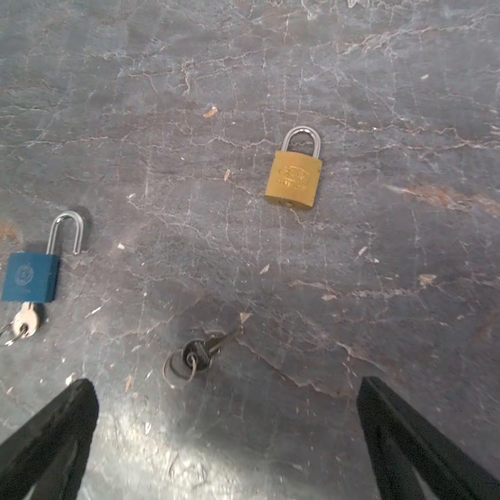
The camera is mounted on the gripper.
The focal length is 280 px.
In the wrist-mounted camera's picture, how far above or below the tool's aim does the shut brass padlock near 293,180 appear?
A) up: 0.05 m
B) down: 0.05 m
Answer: A
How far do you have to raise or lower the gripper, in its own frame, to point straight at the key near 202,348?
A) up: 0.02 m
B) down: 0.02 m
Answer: B
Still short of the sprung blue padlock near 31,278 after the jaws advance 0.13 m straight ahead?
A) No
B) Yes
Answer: A
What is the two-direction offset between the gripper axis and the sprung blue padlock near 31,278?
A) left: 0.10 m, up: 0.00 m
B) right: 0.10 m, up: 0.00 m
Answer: A
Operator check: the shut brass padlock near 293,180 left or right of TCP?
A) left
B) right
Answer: B
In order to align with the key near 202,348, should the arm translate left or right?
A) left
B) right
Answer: A
